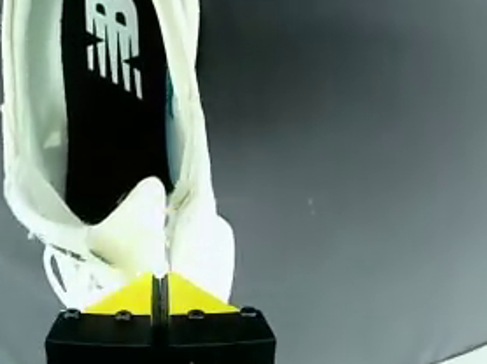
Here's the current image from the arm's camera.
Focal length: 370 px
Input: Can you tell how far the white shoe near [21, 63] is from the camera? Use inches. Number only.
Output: 5.1
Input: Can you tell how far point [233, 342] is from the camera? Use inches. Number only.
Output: 3.2
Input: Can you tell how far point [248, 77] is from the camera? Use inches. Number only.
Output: 8.6
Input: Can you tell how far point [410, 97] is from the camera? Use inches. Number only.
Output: 9.1
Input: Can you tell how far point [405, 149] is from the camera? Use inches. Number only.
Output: 9.5
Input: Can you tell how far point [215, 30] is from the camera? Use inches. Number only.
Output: 8.2
